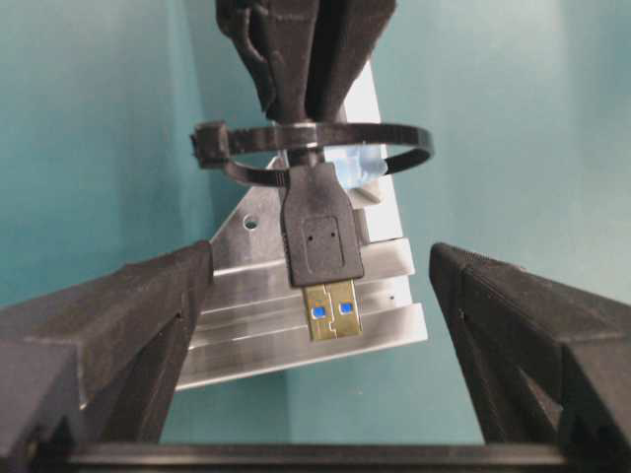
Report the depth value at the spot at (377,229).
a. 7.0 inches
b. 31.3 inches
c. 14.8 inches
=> a
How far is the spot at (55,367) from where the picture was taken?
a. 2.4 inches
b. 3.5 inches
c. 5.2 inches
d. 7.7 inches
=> b
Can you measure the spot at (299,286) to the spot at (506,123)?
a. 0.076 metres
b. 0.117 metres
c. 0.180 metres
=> b
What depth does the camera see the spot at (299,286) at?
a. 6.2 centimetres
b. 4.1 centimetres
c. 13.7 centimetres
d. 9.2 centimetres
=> c
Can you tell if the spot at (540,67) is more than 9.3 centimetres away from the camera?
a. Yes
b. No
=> a
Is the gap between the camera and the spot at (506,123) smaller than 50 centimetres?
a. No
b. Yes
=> b
